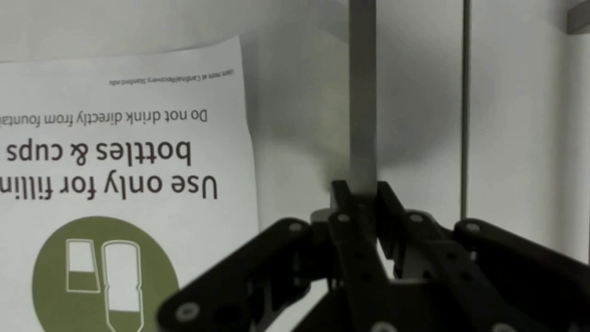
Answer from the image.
range to the spot at pixel x=212, y=129: 19.5 centimetres
the spot at pixel x=187, y=186 z-depth: 19.8 centimetres
silver bar handle (x, y): x=363, y=101
